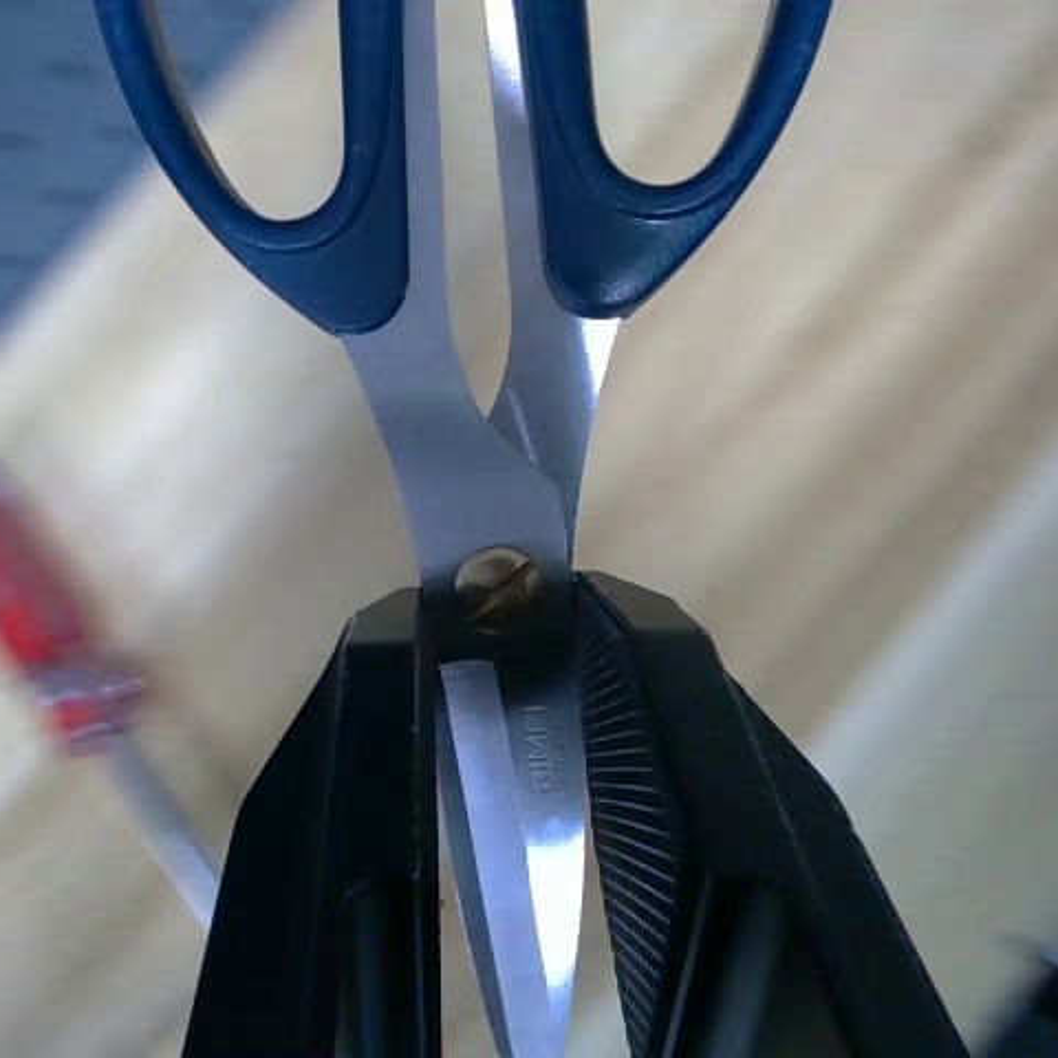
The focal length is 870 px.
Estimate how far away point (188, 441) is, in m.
0.228
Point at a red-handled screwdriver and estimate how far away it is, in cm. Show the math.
Pixel: (16, 607)
Edge pixels: (44, 717), (125, 662)
Size in the image = √((125 − 44)² + (717 − 662)²) = 98 px
Physical size ≈ 2.5 cm
Distance from the camera = focal length × physical size / size in the image = 870 × 2.5 / 98 = 22.2 cm
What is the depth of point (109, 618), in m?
0.219
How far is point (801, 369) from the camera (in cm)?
19.2
